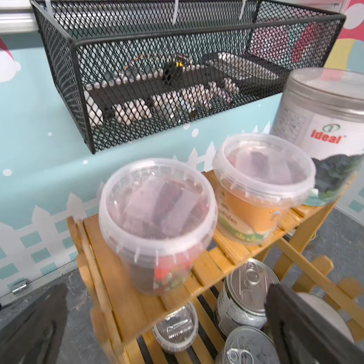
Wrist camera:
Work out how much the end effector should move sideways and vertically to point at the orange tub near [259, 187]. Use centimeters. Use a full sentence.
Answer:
Lining up the fingers on the orange tub near [259, 187] means moving them 6.0 cm right and 2.5 cm up.
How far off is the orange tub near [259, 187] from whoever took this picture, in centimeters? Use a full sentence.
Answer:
Relative to the camera, the orange tub near [259, 187] sits at a depth of 13.1 cm.
